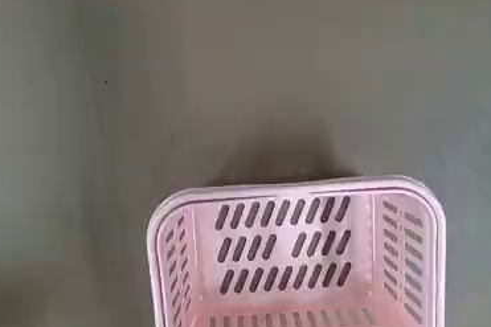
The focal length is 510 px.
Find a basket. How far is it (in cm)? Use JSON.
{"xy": [289, 283], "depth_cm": 62.7}
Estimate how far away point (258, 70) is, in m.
0.580
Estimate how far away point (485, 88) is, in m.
0.581
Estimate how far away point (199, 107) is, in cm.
58.9
